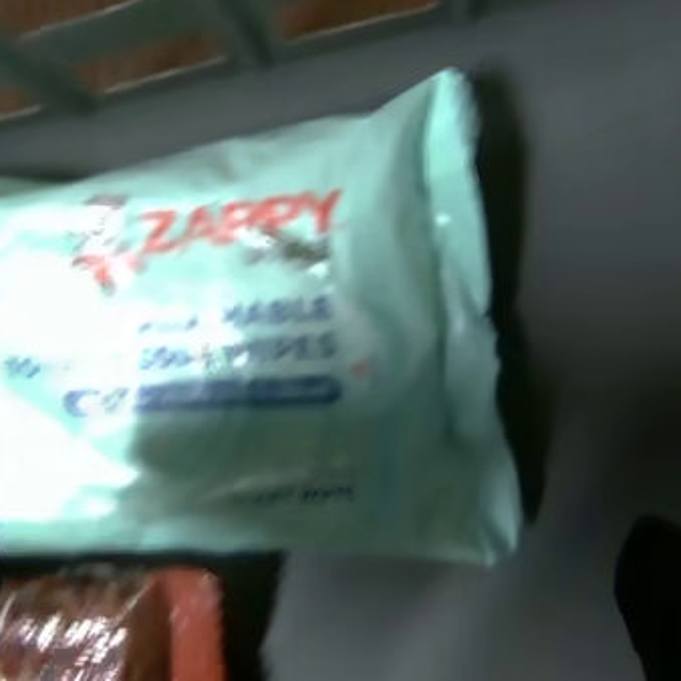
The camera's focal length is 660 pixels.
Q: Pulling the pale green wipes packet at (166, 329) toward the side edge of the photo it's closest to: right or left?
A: Left
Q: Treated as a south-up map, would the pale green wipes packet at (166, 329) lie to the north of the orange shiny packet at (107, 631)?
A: No
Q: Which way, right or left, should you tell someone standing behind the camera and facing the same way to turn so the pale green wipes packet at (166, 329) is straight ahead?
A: Left
